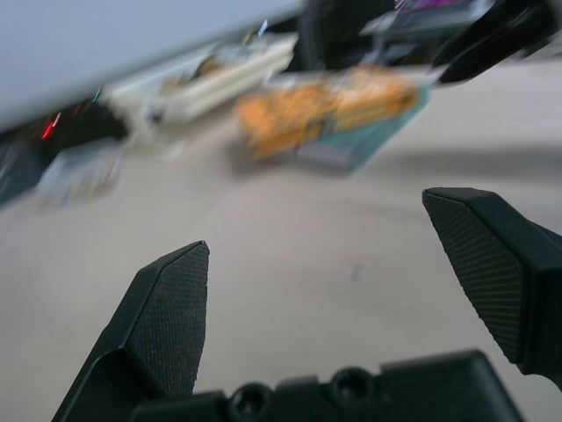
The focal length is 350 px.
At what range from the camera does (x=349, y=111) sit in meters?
0.43

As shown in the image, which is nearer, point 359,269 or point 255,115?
point 359,269

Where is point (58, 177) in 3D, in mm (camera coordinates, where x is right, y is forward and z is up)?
(-290, 447, 46)

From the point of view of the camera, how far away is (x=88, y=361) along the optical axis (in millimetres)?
62

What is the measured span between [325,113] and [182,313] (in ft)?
1.20

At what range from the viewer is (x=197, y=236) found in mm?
326

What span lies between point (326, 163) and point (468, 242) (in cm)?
34.4

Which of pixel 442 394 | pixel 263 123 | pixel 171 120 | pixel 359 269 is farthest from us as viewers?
pixel 171 120

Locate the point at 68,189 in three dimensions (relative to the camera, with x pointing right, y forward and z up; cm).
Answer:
(-26.0, 42.2, 2.8)

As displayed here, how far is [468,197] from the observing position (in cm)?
8.4

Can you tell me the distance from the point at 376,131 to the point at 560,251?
413mm

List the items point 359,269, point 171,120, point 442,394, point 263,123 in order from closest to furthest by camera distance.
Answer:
point 442,394
point 359,269
point 263,123
point 171,120

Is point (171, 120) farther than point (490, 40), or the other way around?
point (171, 120)

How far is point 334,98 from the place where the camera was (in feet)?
1.44

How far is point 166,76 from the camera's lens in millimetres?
604

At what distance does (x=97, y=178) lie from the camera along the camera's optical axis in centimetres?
43.7

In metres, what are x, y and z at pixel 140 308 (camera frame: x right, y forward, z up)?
(-0.028, 0.070, -0.019)

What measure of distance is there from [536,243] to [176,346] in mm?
78

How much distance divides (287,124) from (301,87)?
0.11 meters

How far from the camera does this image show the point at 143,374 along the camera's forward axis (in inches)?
2.62

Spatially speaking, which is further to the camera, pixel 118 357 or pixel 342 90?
pixel 342 90

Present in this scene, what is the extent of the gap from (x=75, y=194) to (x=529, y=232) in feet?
1.49

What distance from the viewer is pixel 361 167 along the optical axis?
41.1 cm
